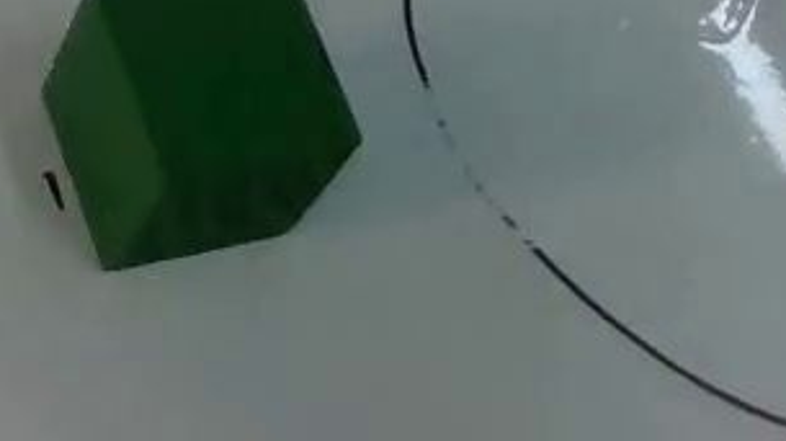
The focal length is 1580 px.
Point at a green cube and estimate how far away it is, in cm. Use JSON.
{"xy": [199, 112], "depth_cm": 33.6}
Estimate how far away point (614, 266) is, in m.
0.436
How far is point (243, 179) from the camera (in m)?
0.341
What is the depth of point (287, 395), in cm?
37.6
